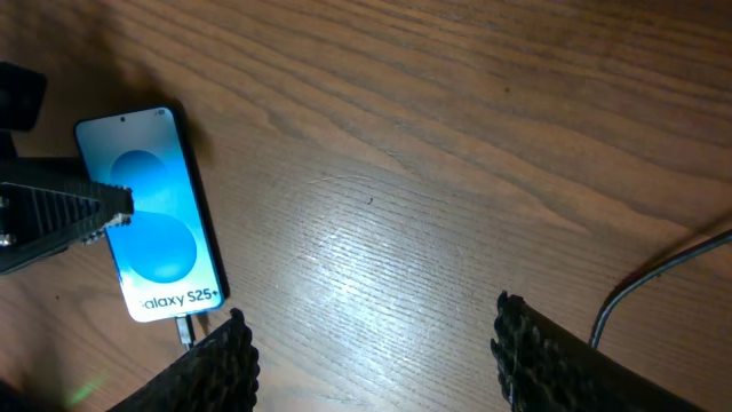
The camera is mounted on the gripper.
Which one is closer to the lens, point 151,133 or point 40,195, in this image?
Point 40,195.
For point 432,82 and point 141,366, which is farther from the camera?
Point 141,366.
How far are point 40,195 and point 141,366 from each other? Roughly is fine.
20 centimeters.
